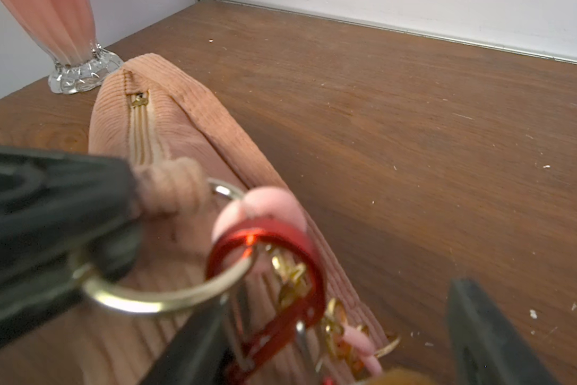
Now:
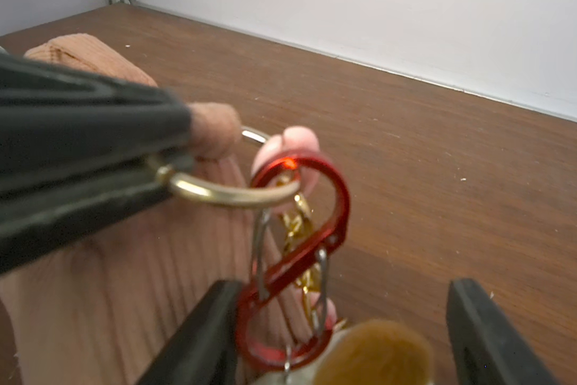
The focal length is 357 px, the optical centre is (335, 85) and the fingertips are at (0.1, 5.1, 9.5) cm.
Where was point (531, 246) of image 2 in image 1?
out of view
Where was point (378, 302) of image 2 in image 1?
[438, 304]
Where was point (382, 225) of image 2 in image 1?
[446, 219]
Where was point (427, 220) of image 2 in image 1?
[498, 214]
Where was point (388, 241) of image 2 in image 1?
[452, 237]
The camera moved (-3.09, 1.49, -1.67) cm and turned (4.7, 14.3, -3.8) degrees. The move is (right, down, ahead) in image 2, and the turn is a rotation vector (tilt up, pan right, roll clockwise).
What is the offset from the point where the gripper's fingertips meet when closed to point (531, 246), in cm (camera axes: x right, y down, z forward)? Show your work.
In image 1: out of view, so can't triangulate
Depth: about 28.9 cm
Right of the camera: about 15.8 cm
Down from the camera: about 12.2 cm
From the fingertips = (right, down, depth) - fingertips = (15.8, 12.2, 28.9) - (0.1, 5.1, 9.5) = (15.7, 7.1, 19.4) cm
Between the fingers? no
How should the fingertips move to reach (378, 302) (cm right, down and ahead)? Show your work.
In image 1: (438, 304)
Lens distortion: small
Corrected for the turn = (438, 304) rotated by (-4.7, -14.3, 3.8) degrees = (333, 341)
Shift in x = 333 - 378 = -45 px
Pixels from centre = 333 - 335 = -2 px
Depth = (focal length * move right - pixels from centre * move ahead) / shift = (357 * (-3.09) - (-2) * (-1.67)) / (-45) = (-1103.13 - 3.34) / (-45) = -1106.47 / (-45) = 24.6 cm
Right of the camera: about 2.9 cm
Down from the camera: about 14.0 cm
From the fingertips = (right, down, depth) - fingertips = (2.9, 14.0, 24.6) - (0.1, 5.1, 9.5) = (2.8, 8.9, 15.1) cm
Between the fingers? no
